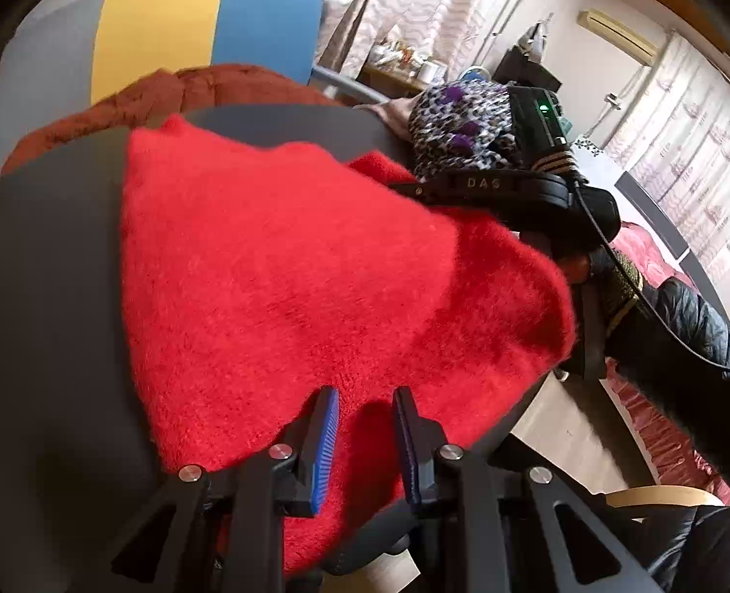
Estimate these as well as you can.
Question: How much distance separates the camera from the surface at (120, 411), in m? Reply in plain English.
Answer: From the viewpoint of this photo, the surface at (120, 411) is 0.111 m away.

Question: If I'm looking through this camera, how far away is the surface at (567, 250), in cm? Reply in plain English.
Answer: The surface at (567, 250) sits 15.8 cm from the camera.

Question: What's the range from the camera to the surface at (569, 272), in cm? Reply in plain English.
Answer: Looking through the camera, the surface at (569, 272) is about 15.7 cm away.

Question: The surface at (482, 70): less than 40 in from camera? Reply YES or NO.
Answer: NO

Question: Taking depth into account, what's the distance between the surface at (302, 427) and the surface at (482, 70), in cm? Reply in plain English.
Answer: A straight line from the surface at (302, 427) to the surface at (482, 70) would be 231.7 cm long.

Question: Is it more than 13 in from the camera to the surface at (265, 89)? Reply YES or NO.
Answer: YES

